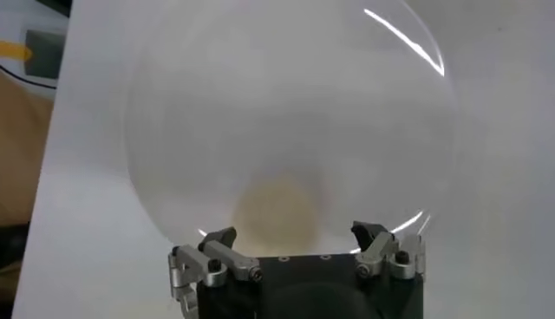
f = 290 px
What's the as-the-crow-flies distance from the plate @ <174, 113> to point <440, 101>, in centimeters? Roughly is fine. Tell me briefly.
The distance of the plate @ <174, 113> from point <440, 101> is about 27 cm.
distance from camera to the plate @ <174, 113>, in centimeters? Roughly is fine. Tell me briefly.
Seen from the camera, the plate @ <174, 113> lies at a depth of 27 cm.
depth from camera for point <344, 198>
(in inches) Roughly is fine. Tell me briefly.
The distance between the lens and point <344, 198> is 11 in.
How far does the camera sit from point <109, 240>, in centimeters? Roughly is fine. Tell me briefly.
Point <109, 240> lies at roughly 27 cm from the camera.
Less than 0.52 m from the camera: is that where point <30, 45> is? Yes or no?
No
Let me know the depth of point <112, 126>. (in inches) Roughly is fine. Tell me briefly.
The distance from the camera to point <112, 126> is 11 in.
